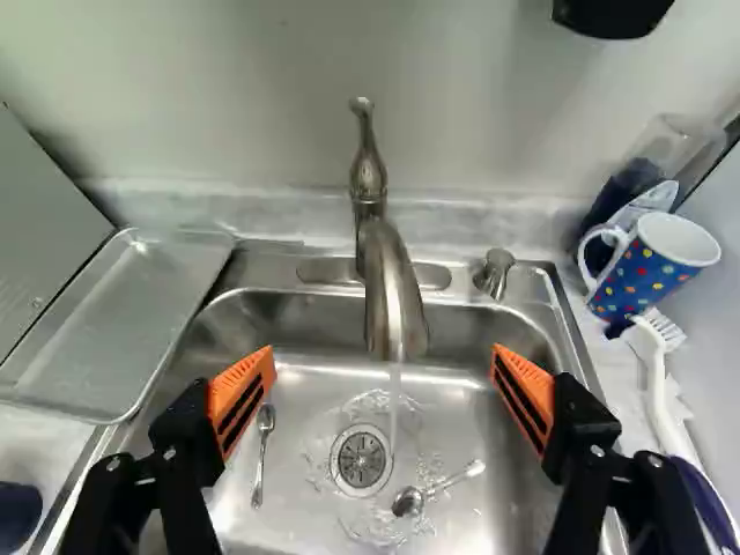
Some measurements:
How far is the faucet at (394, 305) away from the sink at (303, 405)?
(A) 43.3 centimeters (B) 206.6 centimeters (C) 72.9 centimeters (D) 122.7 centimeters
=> A
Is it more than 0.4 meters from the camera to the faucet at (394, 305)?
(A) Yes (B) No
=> B
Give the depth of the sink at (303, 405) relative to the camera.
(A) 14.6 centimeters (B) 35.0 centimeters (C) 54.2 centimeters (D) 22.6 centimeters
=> C
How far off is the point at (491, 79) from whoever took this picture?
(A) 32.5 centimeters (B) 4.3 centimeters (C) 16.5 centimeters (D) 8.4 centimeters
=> A
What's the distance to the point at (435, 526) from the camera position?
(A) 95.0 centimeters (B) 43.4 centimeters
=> B
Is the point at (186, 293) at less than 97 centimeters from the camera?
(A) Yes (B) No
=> A
